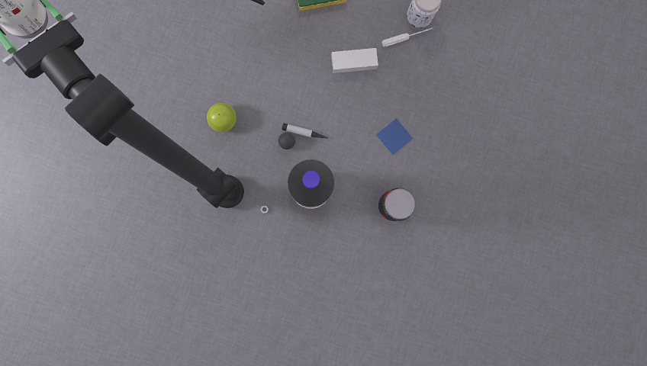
### what depth is the block near (354, 60) at
Give it in centimetres. Answer in JSON.
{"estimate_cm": 128}

### how far away is the marker near (301, 131) from the tile near (394, 136)
Give it in centimetres. Answer in JSON.
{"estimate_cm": 22}

### 67 cm: is the marker near (301, 131) farther than that from the camera? Answer in JSON.
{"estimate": true}

### What distance separates the screwdriver near (399, 38) from the camera, in centimetres? Answer in JSON.
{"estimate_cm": 130}

### Is distance camera to the spot at (526, 315) smaller than 200 cm? Answer in JSON.
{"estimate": true}

